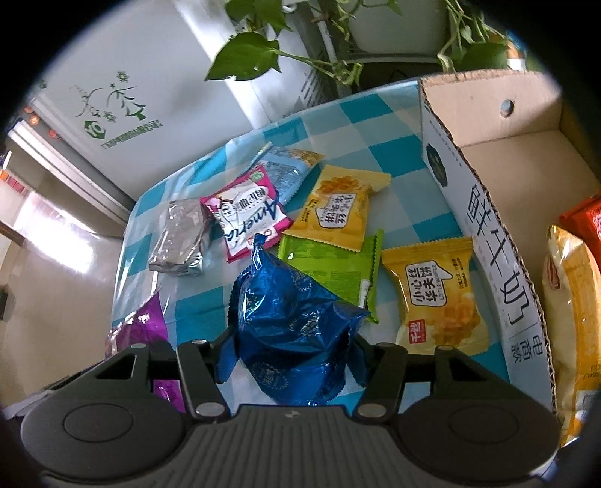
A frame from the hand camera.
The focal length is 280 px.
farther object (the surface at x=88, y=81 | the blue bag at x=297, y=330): The surface at x=88, y=81
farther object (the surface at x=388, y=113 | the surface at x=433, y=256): The surface at x=388, y=113
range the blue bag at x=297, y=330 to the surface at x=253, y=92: 33.9 cm
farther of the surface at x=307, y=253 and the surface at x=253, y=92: The surface at x=253, y=92
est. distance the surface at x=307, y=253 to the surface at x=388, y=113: 21.6 cm
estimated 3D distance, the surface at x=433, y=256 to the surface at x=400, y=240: 3.4 cm
